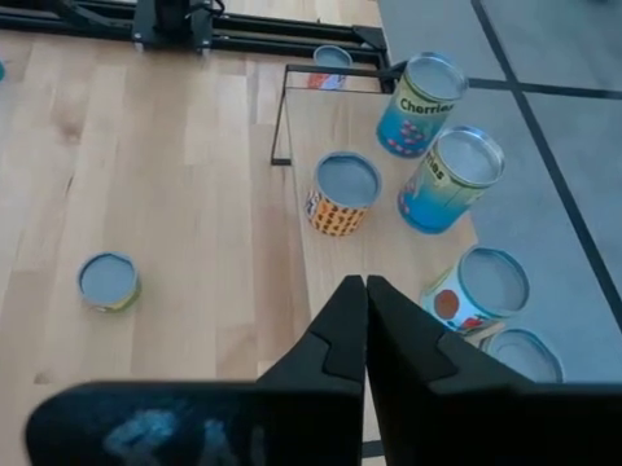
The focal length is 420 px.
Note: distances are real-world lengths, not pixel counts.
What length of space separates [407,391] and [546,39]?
309.9 centimetres

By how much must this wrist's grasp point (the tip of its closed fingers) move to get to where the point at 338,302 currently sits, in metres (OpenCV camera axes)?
(-0.006, -0.003, -0.019)

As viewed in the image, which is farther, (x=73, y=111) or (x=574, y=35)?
(x=574, y=35)

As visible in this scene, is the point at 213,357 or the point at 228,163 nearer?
the point at 213,357

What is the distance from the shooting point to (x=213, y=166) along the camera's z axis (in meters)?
0.617

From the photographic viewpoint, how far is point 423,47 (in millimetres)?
2231

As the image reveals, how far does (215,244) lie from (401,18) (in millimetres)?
2237

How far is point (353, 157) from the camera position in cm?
41.3

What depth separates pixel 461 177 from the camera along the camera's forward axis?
371 mm

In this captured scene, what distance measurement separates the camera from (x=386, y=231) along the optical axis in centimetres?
44.5

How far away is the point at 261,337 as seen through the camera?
51.5 cm

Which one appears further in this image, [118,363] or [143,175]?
[143,175]

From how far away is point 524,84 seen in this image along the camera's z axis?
2.252m

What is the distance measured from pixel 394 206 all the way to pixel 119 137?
414 mm

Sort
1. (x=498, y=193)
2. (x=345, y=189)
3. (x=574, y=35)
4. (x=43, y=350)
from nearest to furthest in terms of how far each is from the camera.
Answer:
(x=345, y=189) → (x=43, y=350) → (x=498, y=193) → (x=574, y=35)

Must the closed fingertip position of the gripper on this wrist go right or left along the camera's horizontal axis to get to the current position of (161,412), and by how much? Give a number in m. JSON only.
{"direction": "left", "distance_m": 0.024}

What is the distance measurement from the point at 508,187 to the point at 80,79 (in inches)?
68.62

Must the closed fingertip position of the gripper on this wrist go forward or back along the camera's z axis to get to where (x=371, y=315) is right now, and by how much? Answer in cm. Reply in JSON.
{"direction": "back", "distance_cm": 2.0}

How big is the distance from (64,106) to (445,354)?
702 millimetres

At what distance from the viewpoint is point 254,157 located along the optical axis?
0.639m

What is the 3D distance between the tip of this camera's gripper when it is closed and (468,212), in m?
0.408

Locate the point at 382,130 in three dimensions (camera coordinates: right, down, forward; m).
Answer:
(0.085, -0.121, 0.489)

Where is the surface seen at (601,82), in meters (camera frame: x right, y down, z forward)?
(1.725, -0.893, 2.419)

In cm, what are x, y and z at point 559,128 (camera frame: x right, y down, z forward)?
(128.8, -54.0, 212.9)

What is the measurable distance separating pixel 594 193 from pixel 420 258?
6.441 ft

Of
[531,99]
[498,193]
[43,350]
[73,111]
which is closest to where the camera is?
[43,350]

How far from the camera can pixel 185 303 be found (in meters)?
0.516
